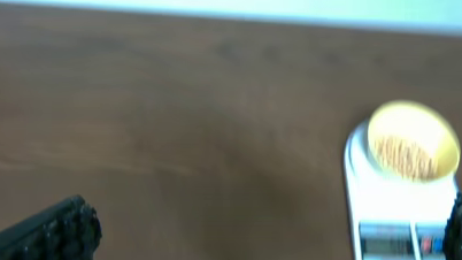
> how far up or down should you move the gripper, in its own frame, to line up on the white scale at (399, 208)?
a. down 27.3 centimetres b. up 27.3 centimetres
a
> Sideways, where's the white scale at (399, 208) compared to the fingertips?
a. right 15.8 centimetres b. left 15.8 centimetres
a
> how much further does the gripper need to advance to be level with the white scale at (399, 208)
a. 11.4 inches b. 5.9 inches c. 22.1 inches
a
